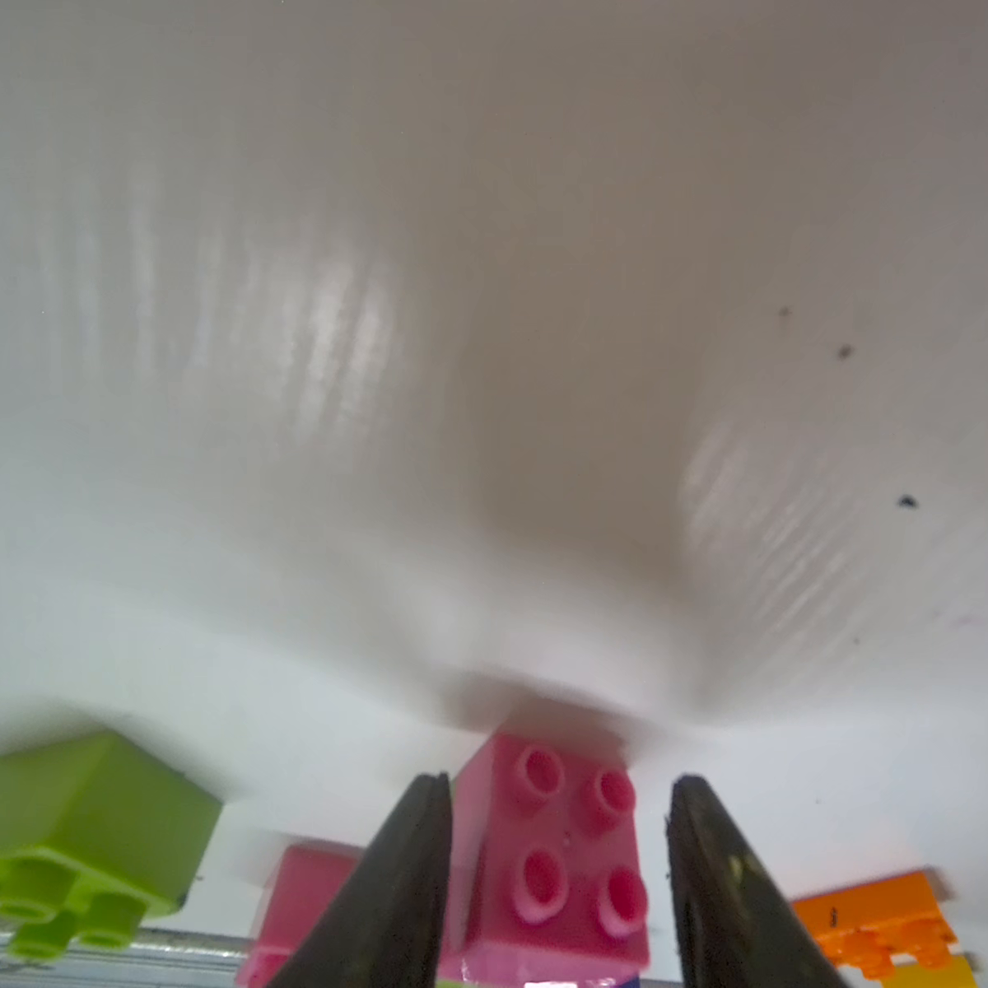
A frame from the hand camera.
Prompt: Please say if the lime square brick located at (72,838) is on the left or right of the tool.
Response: left

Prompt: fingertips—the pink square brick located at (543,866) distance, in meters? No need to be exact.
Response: 0.01

